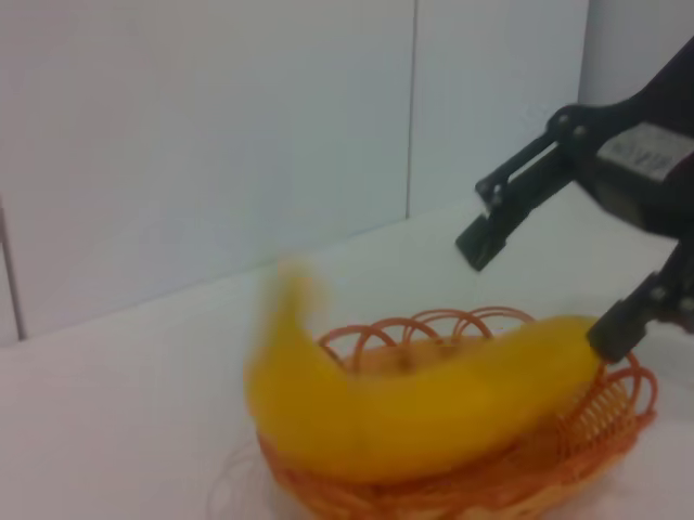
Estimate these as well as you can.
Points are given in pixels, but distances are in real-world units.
Please give distance of the spot at (x=389, y=161) from the spot at (x=322, y=63). -> ~13.5 cm.
How much farther into the scene does the spot at (x=211, y=153) lie than the spot at (x=40, y=114)? -> ~9.6 cm.
Which has more distance from the camera: the spot at (x=605, y=102) or the spot at (x=322, y=63)? -> The spot at (x=605, y=102).
I'd like the distance from the camera to the spot at (x=389, y=161). -> ~64.0 cm.
Tell me how far it is between the spot at (x=137, y=306) and the spot at (x=127, y=108). -> ~13.9 cm.
What's the range from the camera to the spot at (x=137, y=306)? -> ~47.6 cm.
how far away is the spot at (x=127, y=108) from the camera in this shot -> ~42.7 cm.
